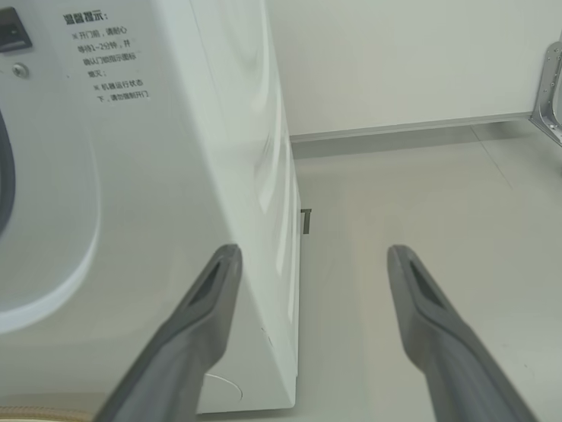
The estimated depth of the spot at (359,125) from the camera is 0.878 meters.
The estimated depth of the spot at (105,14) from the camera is 0.184 meters.
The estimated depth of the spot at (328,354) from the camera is 0.507 meters.
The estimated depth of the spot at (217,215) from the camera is 0.253 meters.
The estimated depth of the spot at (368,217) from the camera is 0.763 meters.
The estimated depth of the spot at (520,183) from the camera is 0.764 meters.
